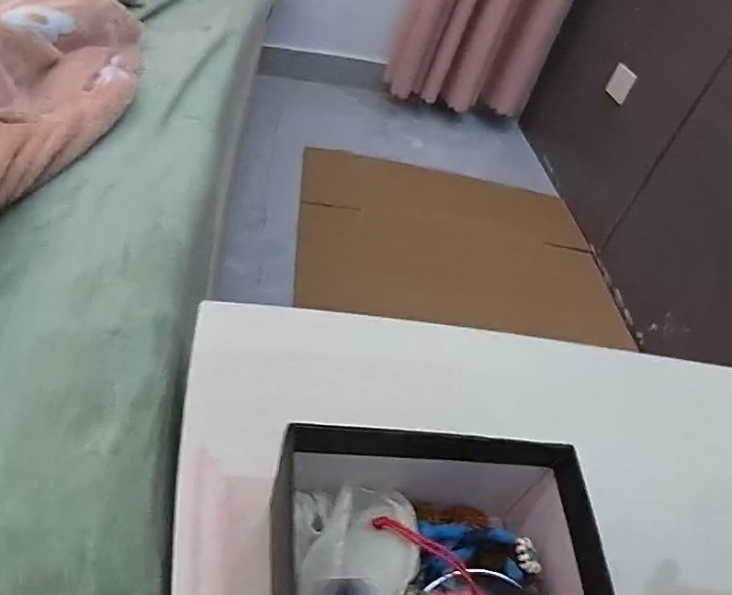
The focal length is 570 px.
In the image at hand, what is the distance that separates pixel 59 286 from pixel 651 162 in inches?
44.87

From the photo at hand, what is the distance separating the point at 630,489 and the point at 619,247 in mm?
1020

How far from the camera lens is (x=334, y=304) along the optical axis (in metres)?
0.942

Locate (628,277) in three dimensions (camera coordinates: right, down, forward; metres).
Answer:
(0.548, -0.064, 1.114)

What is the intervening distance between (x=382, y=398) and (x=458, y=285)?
0.812m

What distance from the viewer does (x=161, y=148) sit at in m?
0.396

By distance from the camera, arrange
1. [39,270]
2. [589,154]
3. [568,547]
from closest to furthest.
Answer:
[568,547] → [39,270] → [589,154]

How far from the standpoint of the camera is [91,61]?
0.426m

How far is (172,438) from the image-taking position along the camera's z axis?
23.9 cm

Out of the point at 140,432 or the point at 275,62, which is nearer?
the point at 140,432

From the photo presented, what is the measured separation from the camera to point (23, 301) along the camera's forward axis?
258 mm

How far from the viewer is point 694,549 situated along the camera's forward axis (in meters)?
0.231

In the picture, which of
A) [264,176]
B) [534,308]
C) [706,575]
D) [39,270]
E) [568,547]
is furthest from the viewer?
[264,176]

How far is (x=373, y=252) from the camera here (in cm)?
106.8

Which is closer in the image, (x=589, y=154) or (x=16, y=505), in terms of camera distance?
(x=16, y=505)

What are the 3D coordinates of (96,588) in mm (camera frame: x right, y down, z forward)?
(-102, 98, 170)

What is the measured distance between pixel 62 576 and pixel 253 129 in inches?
50.63

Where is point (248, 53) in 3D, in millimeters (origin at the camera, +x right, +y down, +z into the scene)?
(-157, -329, 691)

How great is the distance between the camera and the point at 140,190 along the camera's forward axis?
34.9 cm

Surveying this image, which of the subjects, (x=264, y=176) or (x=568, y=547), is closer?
(x=568, y=547)

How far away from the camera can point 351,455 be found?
6.92 inches

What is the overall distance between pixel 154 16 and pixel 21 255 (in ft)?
1.589

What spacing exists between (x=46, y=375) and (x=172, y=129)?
252 millimetres
